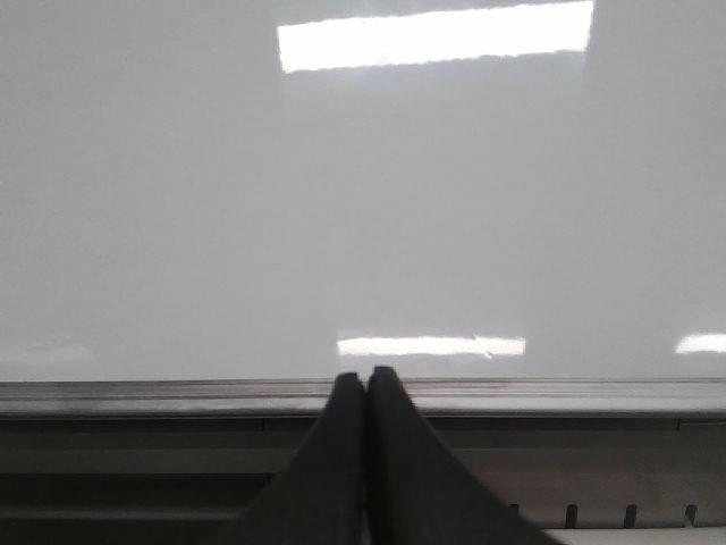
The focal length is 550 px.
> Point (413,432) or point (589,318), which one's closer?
point (413,432)
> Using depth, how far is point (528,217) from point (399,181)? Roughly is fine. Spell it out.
seventy-eight millimetres
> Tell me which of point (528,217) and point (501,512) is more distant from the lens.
point (528,217)
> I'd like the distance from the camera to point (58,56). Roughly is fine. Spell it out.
three hundred forty-four millimetres
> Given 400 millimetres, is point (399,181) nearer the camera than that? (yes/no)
yes
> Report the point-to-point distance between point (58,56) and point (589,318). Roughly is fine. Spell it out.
three hundred fifty-five millimetres
